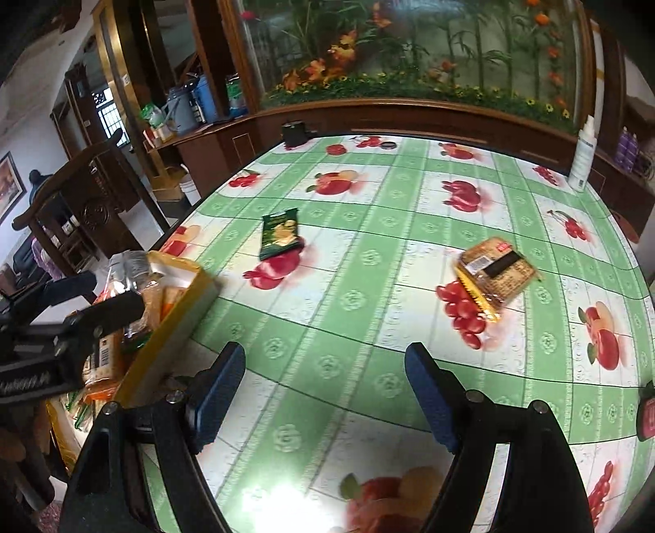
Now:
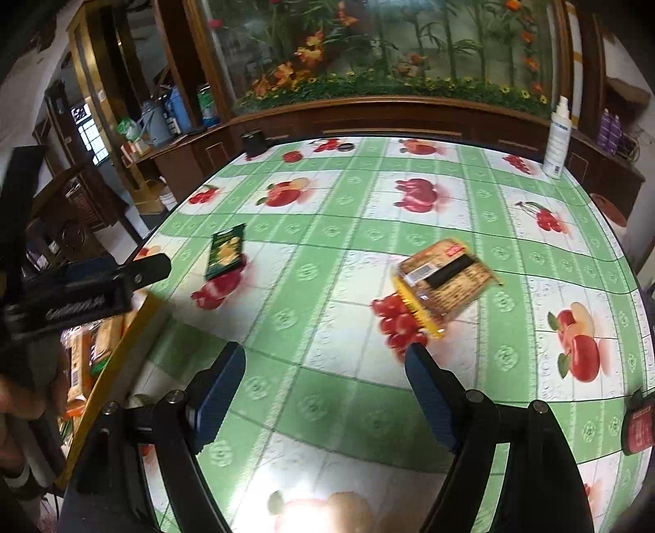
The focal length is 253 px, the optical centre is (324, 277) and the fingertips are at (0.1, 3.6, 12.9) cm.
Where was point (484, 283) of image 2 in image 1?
[529, 276]
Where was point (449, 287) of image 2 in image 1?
[503, 278]
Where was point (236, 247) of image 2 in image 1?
[293, 229]
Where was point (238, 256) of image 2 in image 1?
[295, 238]
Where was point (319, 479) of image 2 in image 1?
[395, 456]
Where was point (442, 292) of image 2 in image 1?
[498, 281]
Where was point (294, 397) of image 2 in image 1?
[369, 375]
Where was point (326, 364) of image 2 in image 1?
[399, 344]
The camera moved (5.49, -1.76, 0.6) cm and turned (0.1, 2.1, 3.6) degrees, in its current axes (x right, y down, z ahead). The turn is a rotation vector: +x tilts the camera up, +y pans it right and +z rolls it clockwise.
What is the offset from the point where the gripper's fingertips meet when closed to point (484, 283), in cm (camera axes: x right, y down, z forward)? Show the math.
Same point in image 1: (529, 276)
Lens distortion: too large to triangulate
Depth by eye ≈ 18.6 cm
Right of the camera ≈ 13.7 cm
Down from the camera ≈ 0.5 cm
From the fingertips = (right, down, depth) − fingertips = (13.7, 0.5, 18.6) − (0.1, 3.6, 12.9) = (13.6, -3.1, 5.7) cm
Between the fingers? no
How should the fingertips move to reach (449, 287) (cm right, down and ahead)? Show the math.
Same point in image 1: (503, 278)
Lens distortion: too large to triangulate
Depth by eye ≈ 19.1 cm
Right of the camera ≈ 10.3 cm
Down from the camera ≈ 0.9 cm
From the fingertips = (right, down, depth) − fingertips = (10.3, 0.9, 19.1) − (0.1, 3.6, 12.9) = (10.2, -2.7, 6.2) cm
Between the fingers? no
